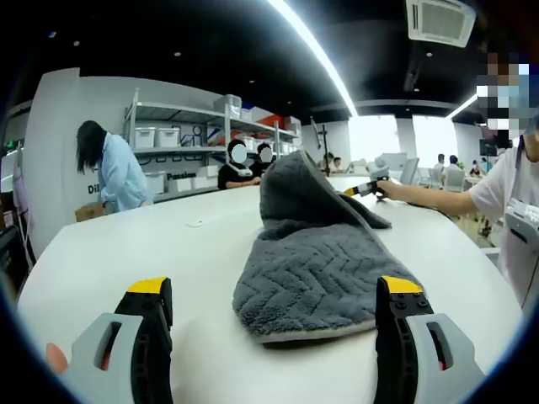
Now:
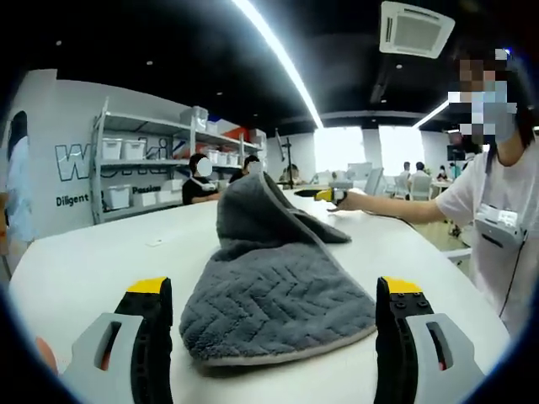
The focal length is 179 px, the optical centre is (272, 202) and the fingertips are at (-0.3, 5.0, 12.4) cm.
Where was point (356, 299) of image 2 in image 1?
[402, 277]
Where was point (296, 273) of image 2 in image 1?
[347, 250]
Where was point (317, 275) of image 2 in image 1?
[366, 254]
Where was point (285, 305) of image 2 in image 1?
[340, 280]
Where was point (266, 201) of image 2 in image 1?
[312, 182]
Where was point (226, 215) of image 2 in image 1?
[269, 197]
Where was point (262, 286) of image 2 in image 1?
[318, 261]
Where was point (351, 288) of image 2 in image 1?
[397, 267]
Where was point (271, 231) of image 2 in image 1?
[316, 212]
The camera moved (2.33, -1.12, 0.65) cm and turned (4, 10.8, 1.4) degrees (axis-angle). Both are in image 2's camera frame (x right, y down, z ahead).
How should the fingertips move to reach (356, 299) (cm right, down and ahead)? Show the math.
In image 1: (402, 277)
Lens distortion: significant, but it mostly cancels in the depth
Without the rotation = (402, 277) rotated by (-4, -10.8, -1.4) degrees = (361, 280)
Parallax in y = 280 - 299 = -19 px
Pixels from centre = 280 - 202 = 78 px
Depth = (focal length · move down - pixels from centre · move ahead) / parallax = (179 · (-1.12) - 78 · 0.65) / (-19) = (-200.48 - 50.7) / (-19) = -251.18 / (-19) = 13.2 cm
Right of the camera ≈ 7.6 cm
Down from the camera ≈ 8.8 cm
Offset = (right, down, depth) - fingertips = (7.6, 8.8, 13.2) - (-0.3, 5.0, 12.4) = (7.9, 3.8, 0.8) cm
Would the fingertips close on that exact spot? no
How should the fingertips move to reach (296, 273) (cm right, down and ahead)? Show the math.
In image 1: (347, 250)
Lens distortion: too large to triangulate
Depth by eye ≈ 18.0 cm
Right of the camera ≈ 2.6 cm
Down from the camera ≈ 7.6 cm
Offset = (right, down, depth) - fingertips = (2.6, 7.6, 18.0) - (-0.3, 5.0, 12.4) = (2.9, 2.6, 5.6) cm
Would the fingertips close on that exact spot? no
